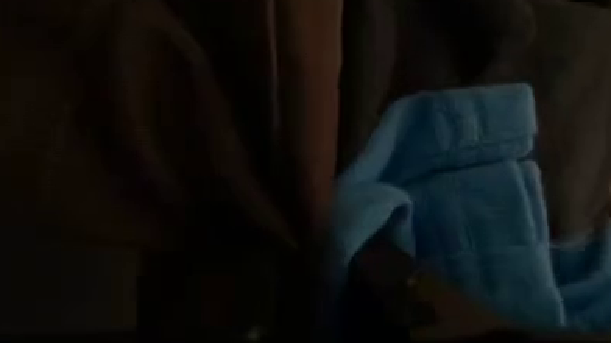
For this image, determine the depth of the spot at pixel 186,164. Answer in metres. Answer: 0.100
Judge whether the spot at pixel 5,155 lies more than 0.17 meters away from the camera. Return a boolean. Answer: False
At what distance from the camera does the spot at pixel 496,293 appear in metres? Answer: 0.113
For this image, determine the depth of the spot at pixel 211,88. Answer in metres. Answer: 0.099
